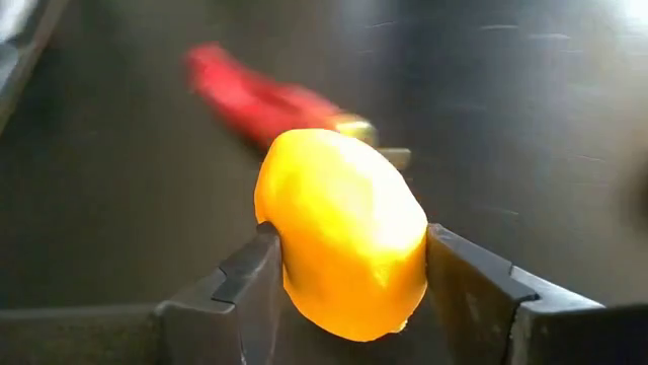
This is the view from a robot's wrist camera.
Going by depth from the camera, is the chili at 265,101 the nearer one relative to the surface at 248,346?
No
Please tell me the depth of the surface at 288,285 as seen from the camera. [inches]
4.0
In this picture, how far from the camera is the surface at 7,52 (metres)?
0.245
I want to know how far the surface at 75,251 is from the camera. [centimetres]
18.9
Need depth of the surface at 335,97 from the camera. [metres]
0.219
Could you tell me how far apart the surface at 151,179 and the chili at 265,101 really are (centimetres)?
8.7
